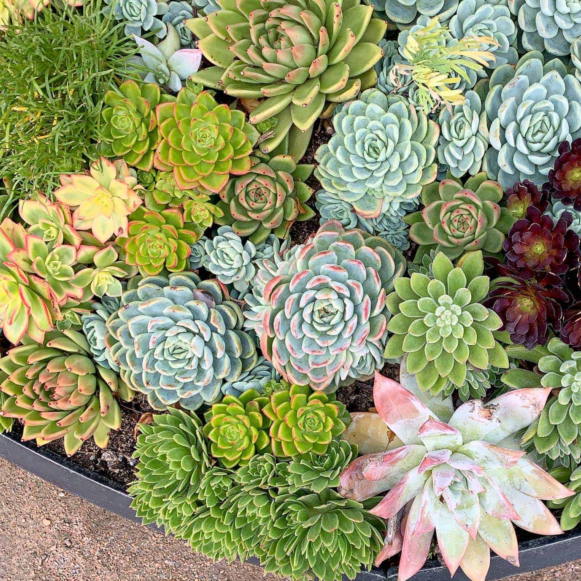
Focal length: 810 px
Query: How wide is the light green succulent cluster at (444, 324) from the gripper's point of view?
Result: Approximately 0.145 m.
Query: What's the camera depth reading for the spiky green succulent at (289, 41)?
Result: Approximately 0.805 m.
Query: Please work out how wide the rosette with pointed leaves at (455, 479) is.
Result: Approximately 0.216 m.
Query: How far from the rosette with pointed leaves at (455, 479) is the light green succulent cluster at (444, 324)?
Result: Approximately 0.161 m.
Query: Can you tell how far the rosette with pointed leaves at (455, 479) is from the camera?
Result: Approximately 0.841 m.
Query: So how far away from us is the light green succulent cluster at (444, 324) in this picture?
Result: Approximately 0.822 m.
